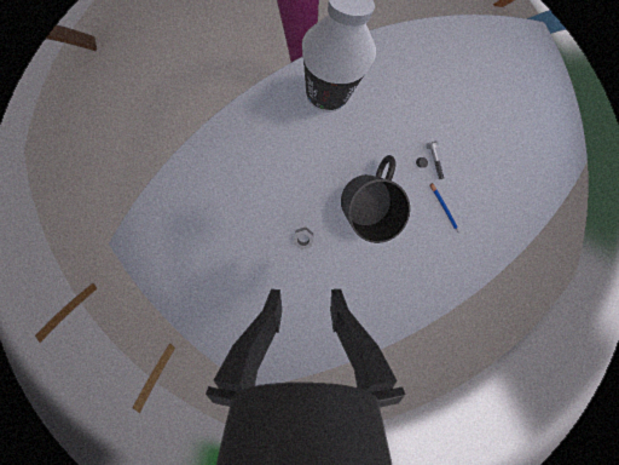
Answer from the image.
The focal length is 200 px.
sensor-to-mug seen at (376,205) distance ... 0.33 m.
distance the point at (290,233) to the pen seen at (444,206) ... 0.29 m.
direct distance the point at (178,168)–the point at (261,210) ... 0.18 m.
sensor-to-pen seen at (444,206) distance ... 0.32 m.
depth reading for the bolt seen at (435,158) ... 0.29 m.
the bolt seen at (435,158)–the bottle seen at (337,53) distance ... 0.26 m.
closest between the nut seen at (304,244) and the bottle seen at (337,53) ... The bottle.
